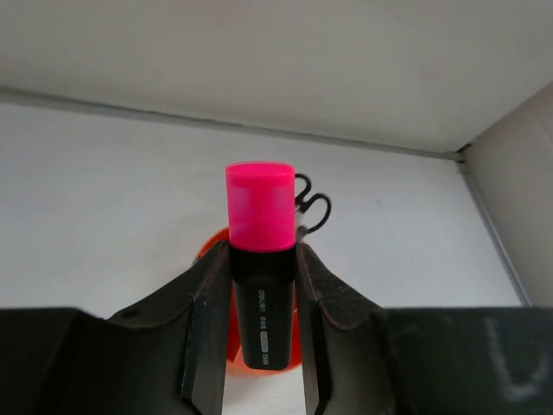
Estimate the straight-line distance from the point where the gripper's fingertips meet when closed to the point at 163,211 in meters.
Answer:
0.305

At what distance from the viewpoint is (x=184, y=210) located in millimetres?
433

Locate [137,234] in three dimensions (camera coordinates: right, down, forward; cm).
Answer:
(-16.6, 2.6, 39.5)

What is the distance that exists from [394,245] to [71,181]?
469mm

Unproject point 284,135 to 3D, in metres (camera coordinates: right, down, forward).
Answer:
(0.010, -0.129, 0.568)

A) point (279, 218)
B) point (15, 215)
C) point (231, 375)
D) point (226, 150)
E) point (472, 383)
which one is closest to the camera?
point (472, 383)

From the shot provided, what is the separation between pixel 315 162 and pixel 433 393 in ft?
1.801

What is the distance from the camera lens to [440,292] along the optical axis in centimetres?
54.6

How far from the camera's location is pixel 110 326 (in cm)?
3.3

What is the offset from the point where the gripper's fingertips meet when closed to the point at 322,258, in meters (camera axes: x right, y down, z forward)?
(0.068, 0.049, 0.335)

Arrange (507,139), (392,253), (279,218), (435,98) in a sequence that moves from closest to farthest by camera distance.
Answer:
(279,218) < (392,253) < (435,98) < (507,139)

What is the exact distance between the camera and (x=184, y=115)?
512 mm

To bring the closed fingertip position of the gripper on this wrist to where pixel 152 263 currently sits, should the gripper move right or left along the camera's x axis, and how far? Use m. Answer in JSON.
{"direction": "left", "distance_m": 0.139}

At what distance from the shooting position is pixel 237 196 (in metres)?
0.125

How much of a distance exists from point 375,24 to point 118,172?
0.373 meters

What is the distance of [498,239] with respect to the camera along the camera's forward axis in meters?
0.681

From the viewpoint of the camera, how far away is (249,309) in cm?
9.4

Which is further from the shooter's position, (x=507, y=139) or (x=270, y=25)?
(x=507, y=139)

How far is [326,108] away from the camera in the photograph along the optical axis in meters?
0.554

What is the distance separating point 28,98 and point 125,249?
235mm

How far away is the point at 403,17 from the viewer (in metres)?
0.422

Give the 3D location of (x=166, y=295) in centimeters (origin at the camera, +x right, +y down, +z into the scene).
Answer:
(-2.8, 2.1, 8.4)

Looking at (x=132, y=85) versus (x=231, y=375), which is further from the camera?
(x=132, y=85)

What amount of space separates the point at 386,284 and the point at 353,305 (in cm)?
46.7

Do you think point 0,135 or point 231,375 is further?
point 0,135

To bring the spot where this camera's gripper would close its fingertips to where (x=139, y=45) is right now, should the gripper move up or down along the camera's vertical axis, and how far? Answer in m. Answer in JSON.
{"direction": "up", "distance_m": 0.214}

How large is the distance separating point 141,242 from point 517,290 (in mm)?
663
